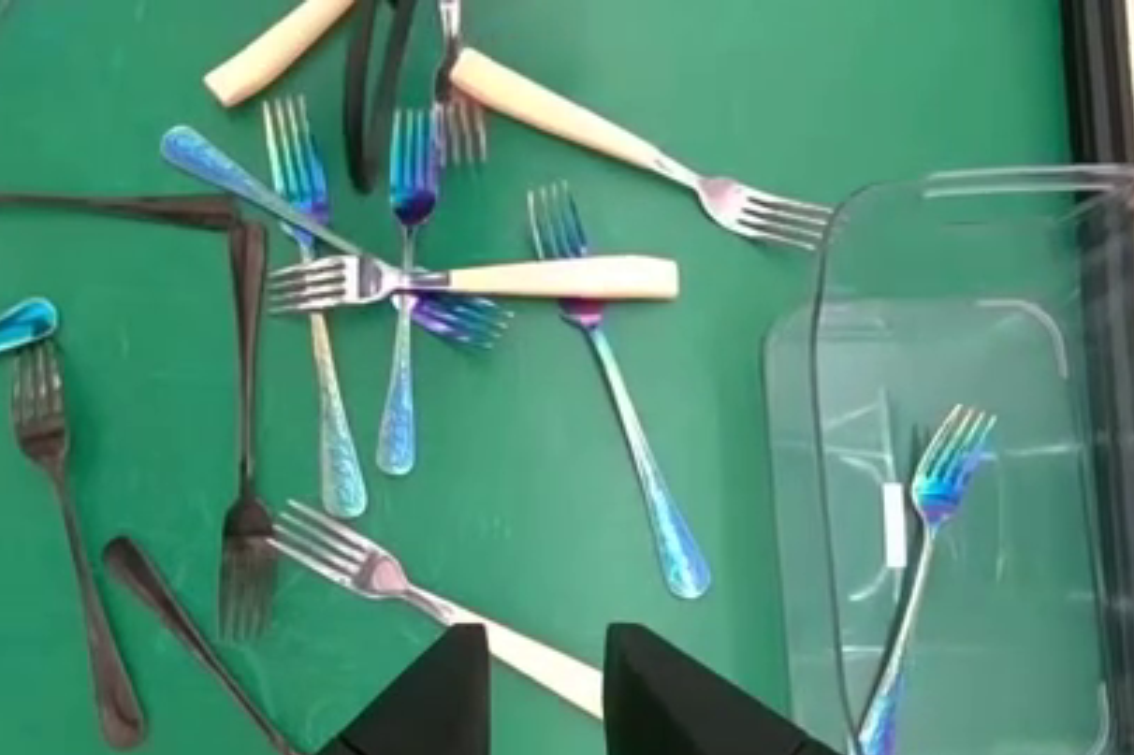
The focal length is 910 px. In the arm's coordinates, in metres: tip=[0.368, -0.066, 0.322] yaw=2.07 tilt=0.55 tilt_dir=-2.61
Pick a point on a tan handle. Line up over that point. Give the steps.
Tan handle: at (262, 60)
Spot straight below the gripper: (482, 676)
Error right in the image ≈ -0.111 m
Error up in the image ≈ 0.311 m
Image right, in the arm's axes = (cos(yaw), sin(yaw)) = (cos(2.07), sin(2.07)) = (-0.479, 0.878)
Image up, in the arm's axes = (-sin(yaw), cos(yaw)) = (-0.878, -0.479)
Move = error right × image right + error up × image up = -0.111 × (-0.479, 0.878) + 0.311 × (-0.878, -0.479) = (-0.220, -0.246) m
New position = tip + move = (0.368, -0.066) + (-0.220, -0.246) = (0.148, -0.312) m
Length of the move = √((-0.220)² + (-0.246)²) = 0.330 m
Lined up before the move (within 0.02 m)? 0.330 ≥ 0.02, so no
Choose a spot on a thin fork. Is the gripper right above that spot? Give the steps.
Thin fork: at (37, 397)
Spot straight below the gripper: (482, 676)
Error right in the image ≈ -0.220 m
Error up in the image ≈ 0.137 m
Image right, in the arm's axes = (cos(yaw), sin(yaw)) = (cos(2.07), sin(2.07)) = (-0.479, 0.878)
Image up, in the arm's axes = (-sin(yaw), cos(yaw)) = (-0.878, -0.479)
Move = error right × image right + error up × image up = -0.220 × (-0.479, 0.878) + 0.137 × (-0.878, -0.479) = (-0.015, -0.259) m
New position = tip + move = (0.368, -0.066) + (-0.015, -0.259) = (0.353, -0.325) m
Length of the move = √((-0.015)² + (-0.259)²) = 0.259 m
Lined up (within 0.02 m)? 0.259 ≥ 0.02, so no
